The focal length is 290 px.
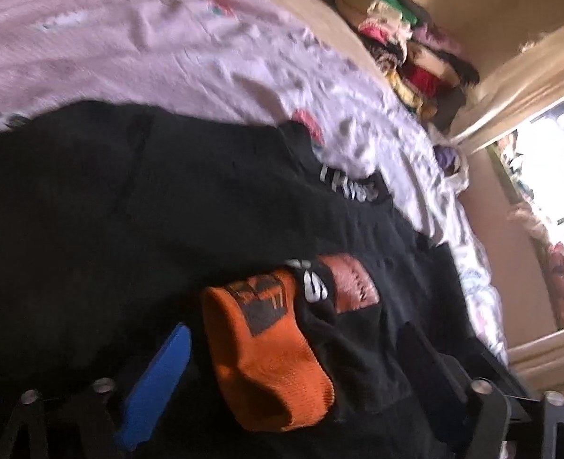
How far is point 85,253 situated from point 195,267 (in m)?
0.055

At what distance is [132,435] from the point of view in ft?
0.179

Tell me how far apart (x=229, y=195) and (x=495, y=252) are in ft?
5.929

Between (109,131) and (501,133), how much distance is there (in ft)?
6.623

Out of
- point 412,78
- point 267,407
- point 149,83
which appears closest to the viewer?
point 267,407

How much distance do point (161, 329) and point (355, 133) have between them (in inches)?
14.53

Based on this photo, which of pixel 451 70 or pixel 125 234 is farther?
pixel 451 70

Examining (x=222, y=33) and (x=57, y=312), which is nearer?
(x=57, y=312)

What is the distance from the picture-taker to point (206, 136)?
0.583 ft

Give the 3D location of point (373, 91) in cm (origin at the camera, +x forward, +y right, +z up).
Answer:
(55.9, 19.5, 30.2)

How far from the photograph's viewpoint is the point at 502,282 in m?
1.334

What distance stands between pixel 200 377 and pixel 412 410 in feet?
0.584

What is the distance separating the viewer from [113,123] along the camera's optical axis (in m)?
0.131

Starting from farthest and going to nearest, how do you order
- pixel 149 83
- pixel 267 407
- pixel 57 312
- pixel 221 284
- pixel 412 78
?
pixel 412 78 > pixel 149 83 > pixel 221 284 > pixel 267 407 > pixel 57 312

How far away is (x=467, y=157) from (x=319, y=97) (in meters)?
1.738

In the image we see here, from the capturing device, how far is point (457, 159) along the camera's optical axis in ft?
4.793

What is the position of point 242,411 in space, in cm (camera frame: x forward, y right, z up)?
(10.6, -1.8, -7.7)

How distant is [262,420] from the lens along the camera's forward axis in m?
0.105

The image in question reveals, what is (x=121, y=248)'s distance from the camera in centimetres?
11.2

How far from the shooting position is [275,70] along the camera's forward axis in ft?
1.079

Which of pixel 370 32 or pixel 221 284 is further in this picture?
pixel 370 32

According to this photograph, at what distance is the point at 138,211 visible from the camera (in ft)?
0.412

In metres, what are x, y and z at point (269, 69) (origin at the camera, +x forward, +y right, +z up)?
(0.318, -0.016, 0.196)
